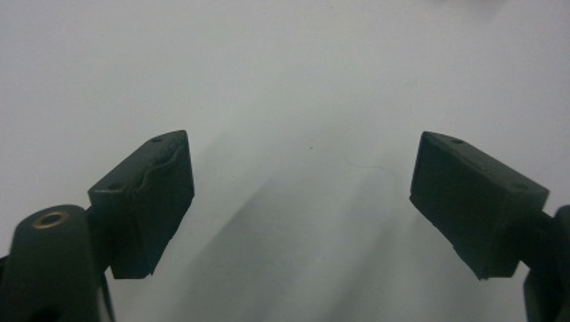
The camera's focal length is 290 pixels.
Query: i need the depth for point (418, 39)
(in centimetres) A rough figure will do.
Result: 16 centimetres.
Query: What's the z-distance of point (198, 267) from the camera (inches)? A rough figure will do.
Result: 4 inches.
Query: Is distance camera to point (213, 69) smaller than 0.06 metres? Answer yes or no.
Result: No.
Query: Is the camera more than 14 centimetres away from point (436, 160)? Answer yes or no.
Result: No.
